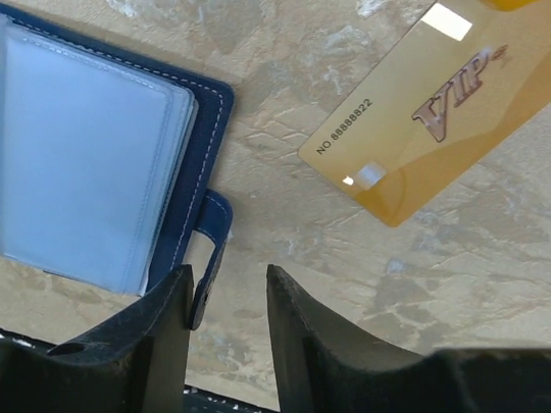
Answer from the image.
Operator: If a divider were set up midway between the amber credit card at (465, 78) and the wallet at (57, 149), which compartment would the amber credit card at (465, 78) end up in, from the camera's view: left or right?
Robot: right
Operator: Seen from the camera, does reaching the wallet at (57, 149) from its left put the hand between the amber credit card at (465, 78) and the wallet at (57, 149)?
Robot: no
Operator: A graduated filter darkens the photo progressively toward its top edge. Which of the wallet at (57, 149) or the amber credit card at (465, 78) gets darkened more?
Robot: the amber credit card
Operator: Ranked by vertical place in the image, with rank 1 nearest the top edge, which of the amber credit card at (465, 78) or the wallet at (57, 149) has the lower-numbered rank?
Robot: the amber credit card
